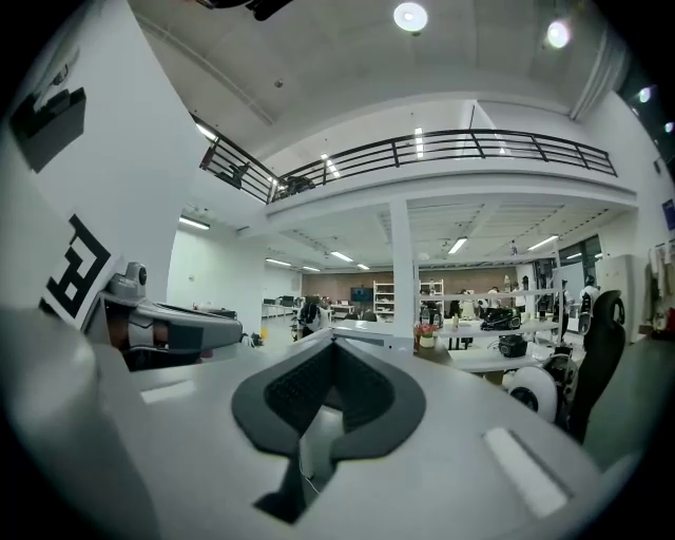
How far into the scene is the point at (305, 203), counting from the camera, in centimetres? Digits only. 242
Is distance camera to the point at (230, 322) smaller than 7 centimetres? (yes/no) no
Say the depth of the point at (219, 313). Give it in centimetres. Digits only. 251
